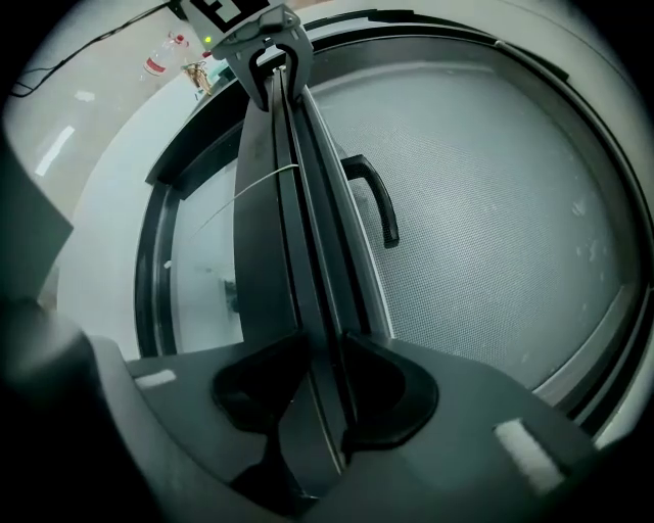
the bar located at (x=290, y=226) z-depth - 11.3 cm
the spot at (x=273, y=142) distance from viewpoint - 13.6 cm
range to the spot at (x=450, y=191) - 15.0 cm
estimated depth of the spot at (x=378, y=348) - 6.3 cm
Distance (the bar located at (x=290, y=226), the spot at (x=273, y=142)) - 10.3 cm
